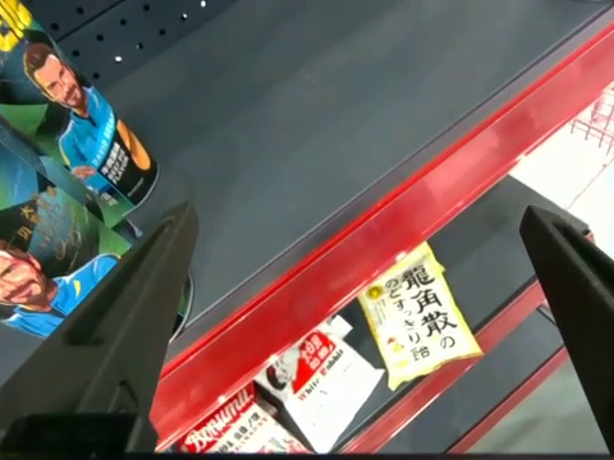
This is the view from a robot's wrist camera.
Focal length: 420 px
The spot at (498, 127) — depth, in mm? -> 247 millimeters
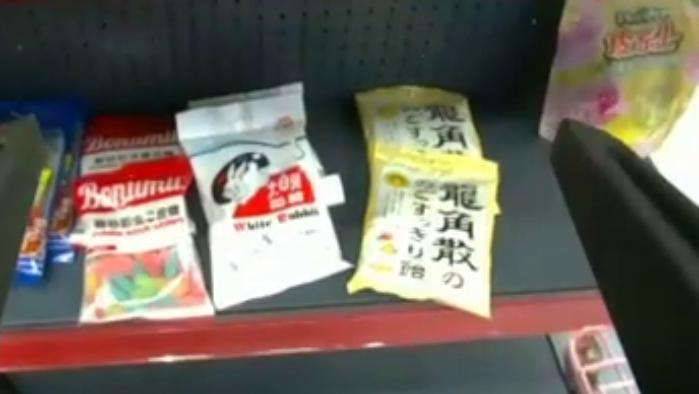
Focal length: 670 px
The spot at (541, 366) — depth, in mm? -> 1091 millimeters
